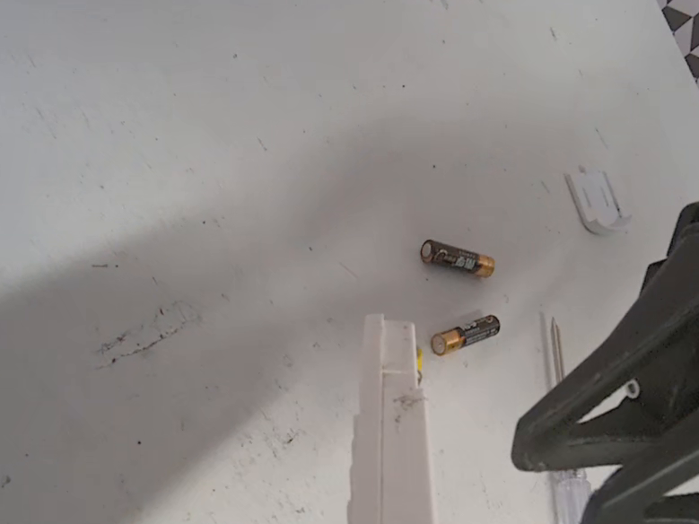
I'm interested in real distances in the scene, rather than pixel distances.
pixel <561, 412> to pixel <347, 296> dist: 131 mm
deeper of pixel <561, 412> and pixel <441, 60>: Pixel <441, 60>
pixel <175, 339> z distance from camera: 220 mm
pixel <567, 307> camera depth: 366 mm
pixel <347, 296>/pixel <566, 256> farther from lens: Pixel <566, 256>
